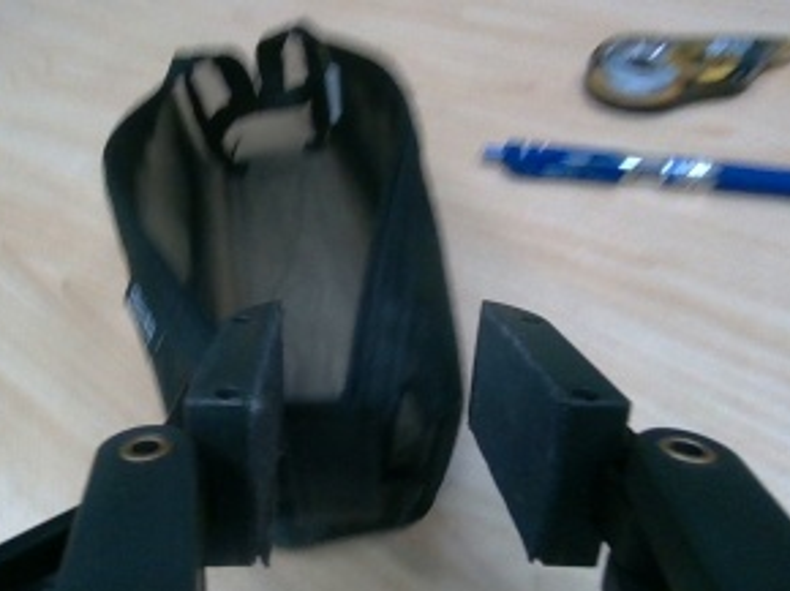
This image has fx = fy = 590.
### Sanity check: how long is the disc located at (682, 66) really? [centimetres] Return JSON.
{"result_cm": 8.1}

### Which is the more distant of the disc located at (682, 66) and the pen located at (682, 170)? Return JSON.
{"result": "disc"}

